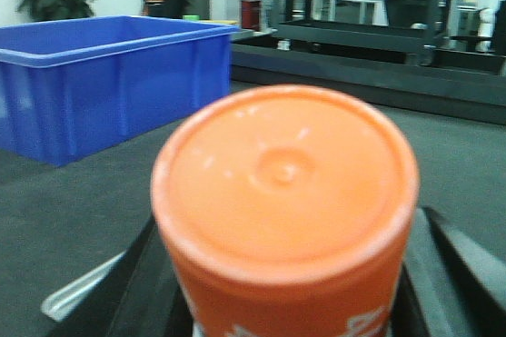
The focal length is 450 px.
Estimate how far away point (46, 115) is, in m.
0.66
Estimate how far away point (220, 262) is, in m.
0.07
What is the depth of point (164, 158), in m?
0.08
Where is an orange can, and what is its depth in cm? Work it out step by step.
Position in the image: (284, 186)
Edges: (155, 217), (411, 217)
Size in pixels = 411 - 155 = 256 px
Physical size ≈ 4.1 cm
Depth = focal length · physical size / size in pixels = 450 · 4.1 / 256 = 7.2 cm
